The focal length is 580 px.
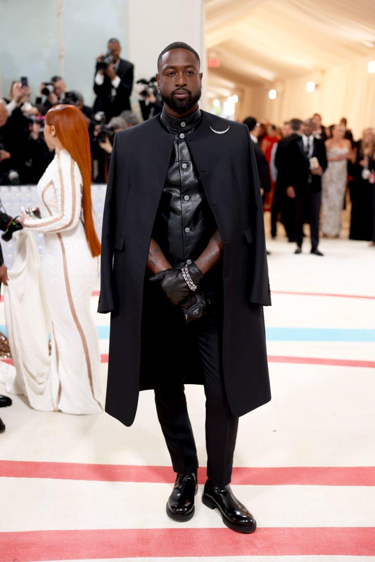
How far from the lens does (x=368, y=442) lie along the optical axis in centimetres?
265

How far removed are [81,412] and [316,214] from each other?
4.99 m

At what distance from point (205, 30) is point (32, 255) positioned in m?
6.36

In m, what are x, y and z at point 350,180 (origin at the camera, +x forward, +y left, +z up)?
(9.04, -2.53, 1.56)

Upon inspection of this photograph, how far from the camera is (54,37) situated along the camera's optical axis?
756cm

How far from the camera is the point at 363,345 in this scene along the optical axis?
400 cm

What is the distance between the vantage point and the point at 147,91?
268 inches

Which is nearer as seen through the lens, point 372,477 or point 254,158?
point 254,158

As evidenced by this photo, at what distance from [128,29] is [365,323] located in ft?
16.8

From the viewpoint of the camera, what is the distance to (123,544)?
195cm

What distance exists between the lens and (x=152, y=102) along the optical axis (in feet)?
22.4

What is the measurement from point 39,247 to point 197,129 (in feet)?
14.1

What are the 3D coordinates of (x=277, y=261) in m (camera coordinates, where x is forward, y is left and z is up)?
(7.06, -1.09, 0.23)

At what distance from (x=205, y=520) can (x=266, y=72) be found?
54.2 ft

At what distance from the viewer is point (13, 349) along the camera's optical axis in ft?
10.1

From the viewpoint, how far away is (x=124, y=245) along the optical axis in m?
1.91

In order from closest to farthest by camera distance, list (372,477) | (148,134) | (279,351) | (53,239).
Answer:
1. (148,134)
2. (372,477)
3. (53,239)
4. (279,351)

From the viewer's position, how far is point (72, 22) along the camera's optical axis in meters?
7.50

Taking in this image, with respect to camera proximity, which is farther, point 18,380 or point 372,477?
point 18,380

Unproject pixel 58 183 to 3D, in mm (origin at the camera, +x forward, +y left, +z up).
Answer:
(2777, 614, 464)

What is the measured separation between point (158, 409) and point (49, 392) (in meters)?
1.12

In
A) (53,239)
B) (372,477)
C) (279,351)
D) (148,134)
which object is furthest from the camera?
(279,351)

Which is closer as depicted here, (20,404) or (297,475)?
(297,475)
